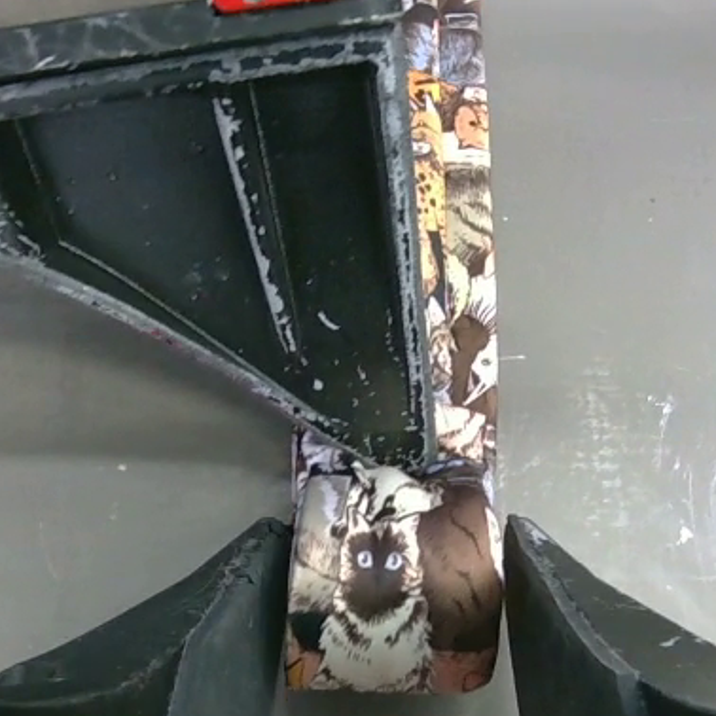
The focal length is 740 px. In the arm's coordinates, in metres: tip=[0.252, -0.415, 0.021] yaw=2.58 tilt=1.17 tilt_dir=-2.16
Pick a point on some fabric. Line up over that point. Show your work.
Fabric: at (398, 584)
Spot straight below the gripper: (393, 537)
Gap right in the picture ≈ 0.001 m
Gap up in the picture ≈ -0.011 m
Picture right, in the arm's axes = (cos(yaw), sin(yaw)) = (cos(2.58), sin(2.58)) = (-0.846, 0.533)
Picture up, in the arm's axes = (-sin(yaw), cos(yaw)) = (-0.533, -0.846)
Move = gap right × picture right + gap up × picture up = 0.001 × (-0.846, 0.533) + (-0.011) × (-0.533, -0.846) = (0.005, 0.010) m
New position = tip + move = (0.252, -0.415) + (0.005, 0.010) = (0.257, -0.405) m
Length of the move = √(0.005² + 0.010²) = 0.011 m
Lined up before the move (within 0.02 m)? 0.011 < 0.02, so yes
